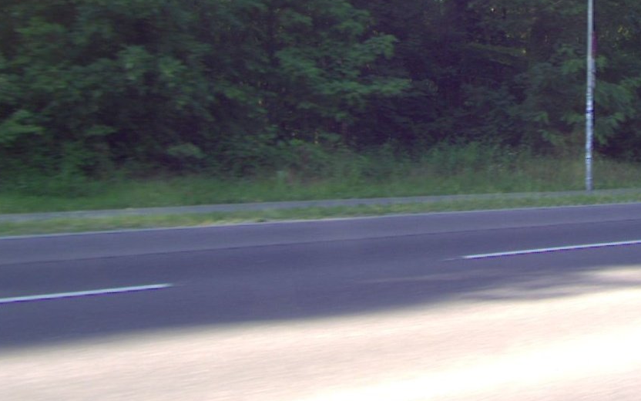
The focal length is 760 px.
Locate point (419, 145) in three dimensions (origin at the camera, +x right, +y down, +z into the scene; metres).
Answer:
(2.63, -1.40, 19.95)

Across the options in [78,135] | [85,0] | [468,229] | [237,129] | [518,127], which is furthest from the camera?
[518,127]

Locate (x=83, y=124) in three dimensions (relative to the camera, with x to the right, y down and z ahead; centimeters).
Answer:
(-441, -140, 1480)

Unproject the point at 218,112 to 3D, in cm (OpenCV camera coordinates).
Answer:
(-224, -191, 1721)

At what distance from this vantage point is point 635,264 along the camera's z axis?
280 inches

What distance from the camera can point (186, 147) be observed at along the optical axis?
49.7ft

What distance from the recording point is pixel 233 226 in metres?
9.35

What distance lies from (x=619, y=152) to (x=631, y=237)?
1305cm

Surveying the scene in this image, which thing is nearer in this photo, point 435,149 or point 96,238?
point 96,238

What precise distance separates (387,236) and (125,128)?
8865mm

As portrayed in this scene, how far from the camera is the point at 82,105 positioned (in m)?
14.3

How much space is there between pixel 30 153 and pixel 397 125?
9.91 m

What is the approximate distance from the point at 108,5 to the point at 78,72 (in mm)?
1314

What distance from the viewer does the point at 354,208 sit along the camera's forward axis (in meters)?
10.9

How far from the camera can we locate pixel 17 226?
9.48m

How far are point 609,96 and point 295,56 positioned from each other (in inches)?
325

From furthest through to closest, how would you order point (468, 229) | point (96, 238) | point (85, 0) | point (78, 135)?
point (78, 135) → point (85, 0) → point (468, 229) → point (96, 238)

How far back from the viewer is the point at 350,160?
16472mm

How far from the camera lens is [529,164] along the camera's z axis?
60.8 ft

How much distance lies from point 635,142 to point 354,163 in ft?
31.3

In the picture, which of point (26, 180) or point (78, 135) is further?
point (78, 135)

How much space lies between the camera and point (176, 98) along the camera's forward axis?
1445 centimetres

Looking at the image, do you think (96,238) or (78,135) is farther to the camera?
(78,135)
